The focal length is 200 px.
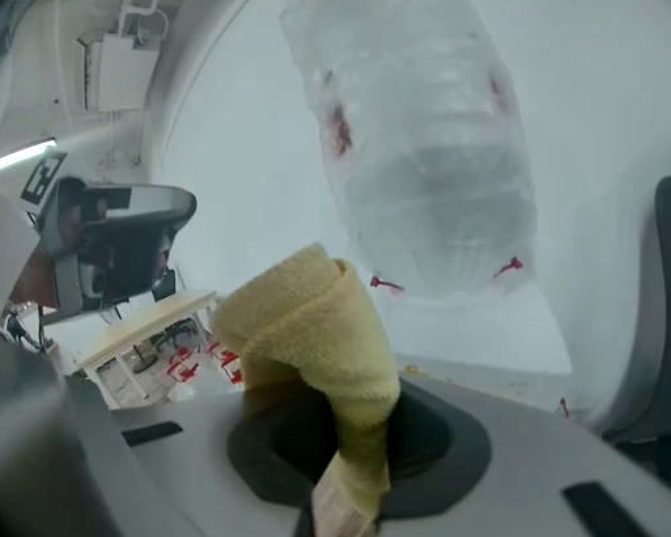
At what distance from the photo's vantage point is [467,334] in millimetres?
411

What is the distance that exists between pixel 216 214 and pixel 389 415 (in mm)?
1215

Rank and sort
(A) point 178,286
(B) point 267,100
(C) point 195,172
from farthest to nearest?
(A) point 178,286 > (C) point 195,172 > (B) point 267,100

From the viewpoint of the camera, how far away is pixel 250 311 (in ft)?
0.254

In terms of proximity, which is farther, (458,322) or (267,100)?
(267,100)

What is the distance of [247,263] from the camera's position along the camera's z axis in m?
0.934

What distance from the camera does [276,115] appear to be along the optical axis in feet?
1.865

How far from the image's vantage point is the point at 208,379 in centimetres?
85.8

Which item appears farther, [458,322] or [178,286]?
[178,286]

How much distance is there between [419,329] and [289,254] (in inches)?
19.65

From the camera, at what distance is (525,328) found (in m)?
0.323

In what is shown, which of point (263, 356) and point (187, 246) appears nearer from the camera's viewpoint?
point (263, 356)

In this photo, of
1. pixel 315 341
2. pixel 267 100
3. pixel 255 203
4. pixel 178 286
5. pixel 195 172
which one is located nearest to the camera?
pixel 315 341

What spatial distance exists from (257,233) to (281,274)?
0.811 metres

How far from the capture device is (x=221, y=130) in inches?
30.91

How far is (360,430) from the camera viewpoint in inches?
3.05

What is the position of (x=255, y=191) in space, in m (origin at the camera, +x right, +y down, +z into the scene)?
(-0.317, -0.298, 0.741)

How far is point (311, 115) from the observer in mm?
494

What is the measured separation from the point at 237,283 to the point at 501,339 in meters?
1.195

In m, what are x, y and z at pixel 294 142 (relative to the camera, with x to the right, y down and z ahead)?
(-0.133, -0.388, 0.558)

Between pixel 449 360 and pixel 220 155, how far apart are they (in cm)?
124.7

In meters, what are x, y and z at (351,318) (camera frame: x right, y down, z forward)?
(0.006, 0.019, 0.075)

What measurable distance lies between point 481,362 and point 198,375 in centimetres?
119.1
